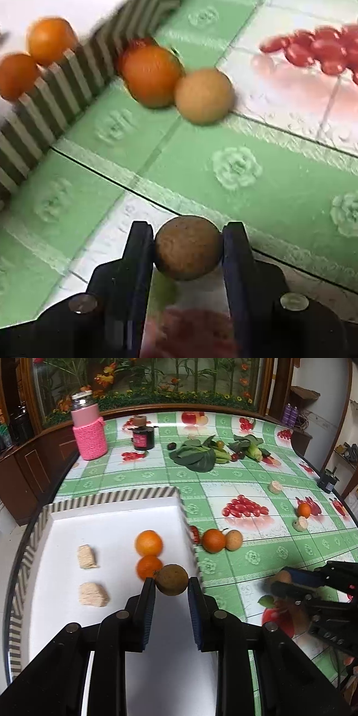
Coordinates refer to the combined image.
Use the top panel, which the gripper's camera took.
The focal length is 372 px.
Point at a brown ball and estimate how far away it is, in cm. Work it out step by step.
Pixel: (187, 247)
Edges: (188, 215), (188, 280)
Apparent size = 280 - 215 = 65 px
Physical size ~ 2.1 cm
Depth = focal length * physical size / apparent size = 372 * 2.1 / 65 = 12.0 cm
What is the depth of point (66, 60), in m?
0.176
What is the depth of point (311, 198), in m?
0.151
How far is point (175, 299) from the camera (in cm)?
13.2
